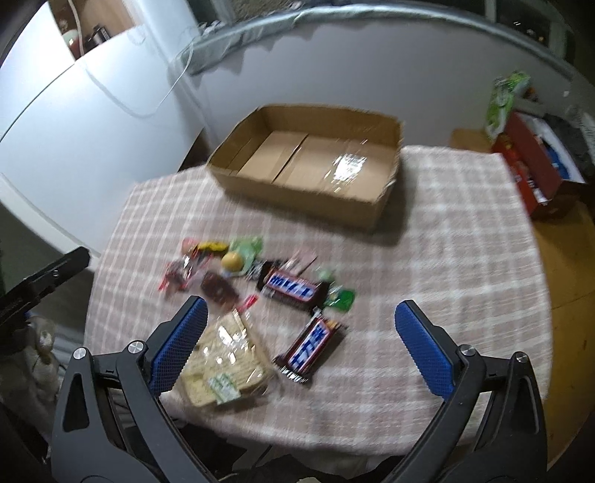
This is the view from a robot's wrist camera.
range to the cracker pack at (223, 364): 19.8 centimetres
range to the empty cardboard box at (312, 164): 34.0 centimetres
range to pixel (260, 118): 37.7 centimetres
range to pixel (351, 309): 22.8 centimetres
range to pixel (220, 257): 30.0 centimetres
